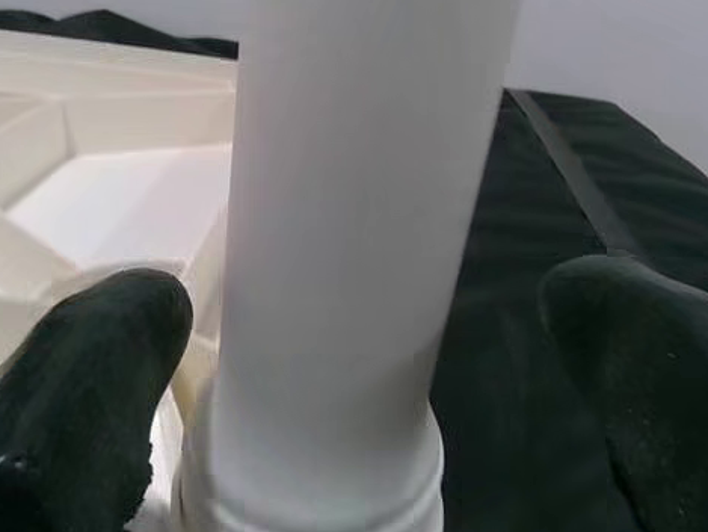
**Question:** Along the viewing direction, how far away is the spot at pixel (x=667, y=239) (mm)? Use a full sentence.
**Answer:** From where the picture was taken, the spot at pixel (x=667, y=239) is about 324 millimetres away.

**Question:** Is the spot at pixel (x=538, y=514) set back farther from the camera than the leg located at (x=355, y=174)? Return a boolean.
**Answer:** True

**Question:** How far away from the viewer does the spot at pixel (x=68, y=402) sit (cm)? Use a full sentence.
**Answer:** From where the picture was taken, the spot at pixel (x=68, y=402) is about 6.3 centimetres away.

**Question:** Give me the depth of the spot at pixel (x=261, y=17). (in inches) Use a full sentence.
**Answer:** The camera is separated from the spot at pixel (x=261, y=17) by 2.8 inches.

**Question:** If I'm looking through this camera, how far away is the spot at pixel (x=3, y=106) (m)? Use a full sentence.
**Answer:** Measured from the camera, the spot at pixel (x=3, y=106) is 0.261 metres away.

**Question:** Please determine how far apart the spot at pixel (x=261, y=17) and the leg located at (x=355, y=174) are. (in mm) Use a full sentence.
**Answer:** In the real scene, the spot at pixel (x=261, y=17) and the leg located at (x=355, y=174) are separated by 22 millimetres, point to point.

